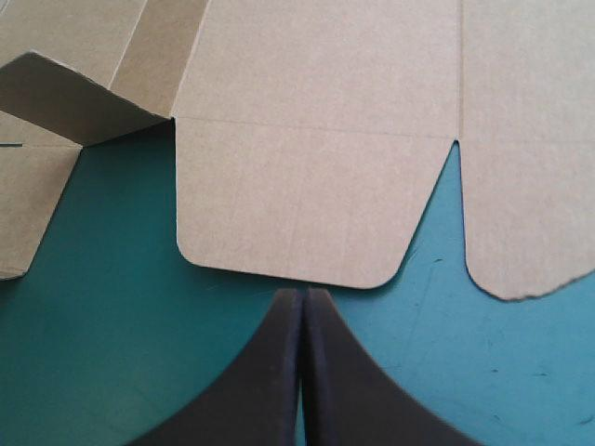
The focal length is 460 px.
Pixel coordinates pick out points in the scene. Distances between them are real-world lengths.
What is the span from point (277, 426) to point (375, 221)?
200 millimetres

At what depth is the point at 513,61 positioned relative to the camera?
11.10 inches

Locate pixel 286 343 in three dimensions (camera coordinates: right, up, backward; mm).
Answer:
(-2, -28, -90)

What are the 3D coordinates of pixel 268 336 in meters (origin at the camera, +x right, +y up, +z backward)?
(-0.006, -0.027, -0.092)

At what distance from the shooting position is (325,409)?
0.225 feet

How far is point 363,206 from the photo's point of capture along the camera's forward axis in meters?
0.262

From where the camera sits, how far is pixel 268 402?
0.070 m

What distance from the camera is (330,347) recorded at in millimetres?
89

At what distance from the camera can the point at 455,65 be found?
0.291 m

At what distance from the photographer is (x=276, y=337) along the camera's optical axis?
0.092 metres

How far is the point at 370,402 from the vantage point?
71mm

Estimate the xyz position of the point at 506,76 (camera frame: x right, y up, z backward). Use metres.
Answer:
(0.126, 0.075, -0.279)

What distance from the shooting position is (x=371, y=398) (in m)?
0.072
